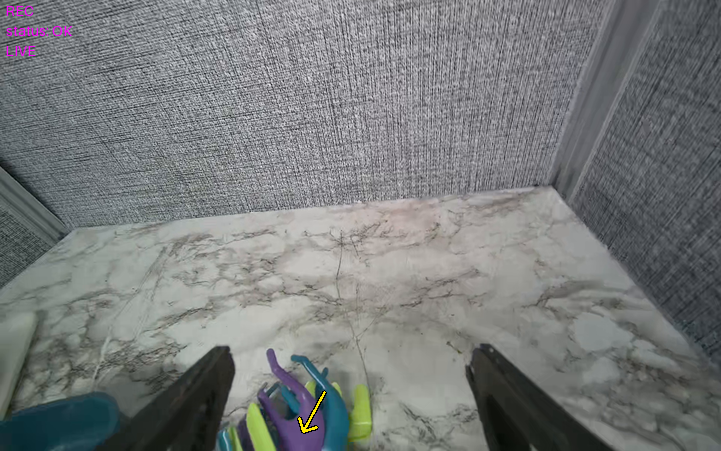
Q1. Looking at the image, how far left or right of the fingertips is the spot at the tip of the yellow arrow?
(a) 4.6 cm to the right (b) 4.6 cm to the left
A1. (b) 4.6 cm to the left

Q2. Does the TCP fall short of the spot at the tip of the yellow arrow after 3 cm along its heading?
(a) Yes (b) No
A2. (a) Yes

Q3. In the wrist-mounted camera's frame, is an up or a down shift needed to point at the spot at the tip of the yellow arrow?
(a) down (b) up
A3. (a) down

